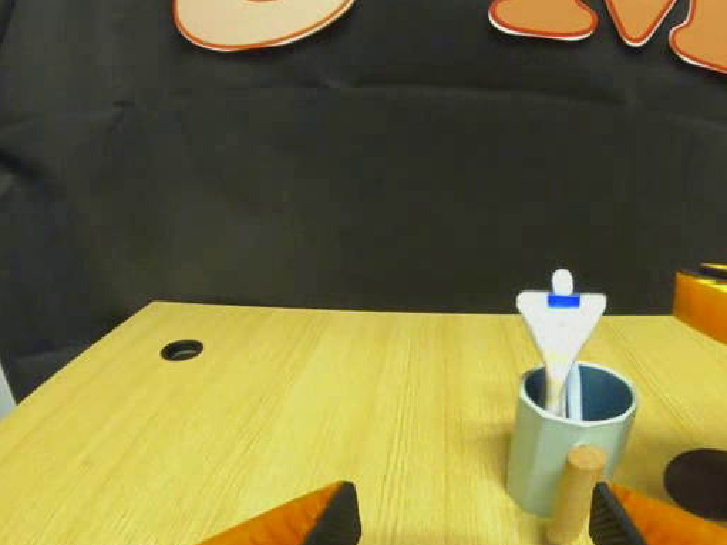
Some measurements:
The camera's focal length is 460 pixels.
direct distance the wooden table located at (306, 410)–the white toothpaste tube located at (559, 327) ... 10.6 in.
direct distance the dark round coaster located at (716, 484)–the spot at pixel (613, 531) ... 10.8 in.
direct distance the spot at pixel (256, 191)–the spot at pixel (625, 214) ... 19.3 in.
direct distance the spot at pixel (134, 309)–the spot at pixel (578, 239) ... 27.6 in.
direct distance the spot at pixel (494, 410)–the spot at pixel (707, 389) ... 9.9 in.
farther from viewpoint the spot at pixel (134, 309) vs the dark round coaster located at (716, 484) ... The spot at pixel (134, 309).
